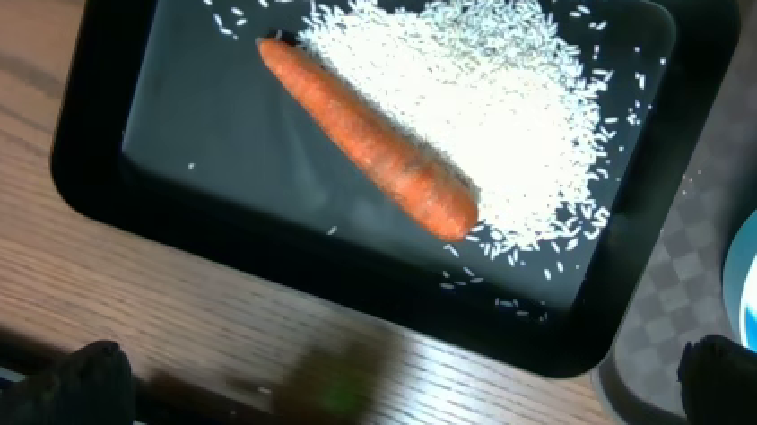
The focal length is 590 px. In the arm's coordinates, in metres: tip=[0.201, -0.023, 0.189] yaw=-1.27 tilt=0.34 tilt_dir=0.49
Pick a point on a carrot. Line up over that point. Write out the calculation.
Carrot: pixel (408, 173)
Spot straight below the gripper: (426, 194)
Offset right in the picture ≈ -0.008 m
Offset up in the picture ≈ 0.010 m
Picture right, in the arm's axes = (cos(yaw), sin(yaw)) = (cos(-1.27), sin(-1.27)) = (0.296, -0.955)
Picture up, in the arm's axes = (-sin(yaw), cos(yaw)) = (0.955, 0.296)
Move = offset right × picture right + offset up × picture up = -0.008 × (0.296, -0.955) + 0.010 × (0.955, 0.296) = (0.007, 0.011) m
Target = tip + move = (0.201, -0.023) + (0.007, 0.011) = (0.208, -0.012) m
Length of the move = √(0.007² + 0.011²) = 0.013 m
Lined up to begin with (within 0.02 m)? 0.013 < 0.02, so yes
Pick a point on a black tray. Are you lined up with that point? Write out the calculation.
Black tray: pixel (130, 182)
Spot straight below the gripper: (426, 194)
Offset right in the picture ≈ -0.155 m
Offset up in the picture ≈ -0.001 m
Picture right, in the arm's axes = (cos(yaw), sin(yaw)) = (cos(-1.27), sin(-1.27)) = (0.296, -0.955)
Picture up, in the arm's axes = (-sin(yaw), cos(yaw)) = (0.955, 0.296)
Move = offset right × picture right + offset up × picture up = -0.155 × (0.296, -0.955) + (-0.001) × (0.955, 0.296) = (-0.047, 0.148) m
Target = tip + move = (0.201, -0.023) + (-0.047, 0.148) = (0.154, 0.125) m
Length of the move = √((-0.047)² + 0.148²) = 0.155 m
Lined up (within 0.02 m)? 0.155 ≥ 0.02, so no
